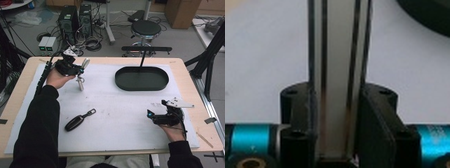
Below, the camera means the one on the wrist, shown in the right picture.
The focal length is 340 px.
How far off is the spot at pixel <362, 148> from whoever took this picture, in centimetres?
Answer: 9.5 cm
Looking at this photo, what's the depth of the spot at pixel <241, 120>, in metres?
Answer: 0.243 m
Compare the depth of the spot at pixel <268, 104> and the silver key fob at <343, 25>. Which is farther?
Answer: the spot at pixel <268, 104>
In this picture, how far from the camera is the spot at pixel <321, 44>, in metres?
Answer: 0.088 m
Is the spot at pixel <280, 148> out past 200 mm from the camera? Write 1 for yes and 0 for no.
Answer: 0
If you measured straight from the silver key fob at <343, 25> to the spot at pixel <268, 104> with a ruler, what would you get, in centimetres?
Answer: 17.5 cm
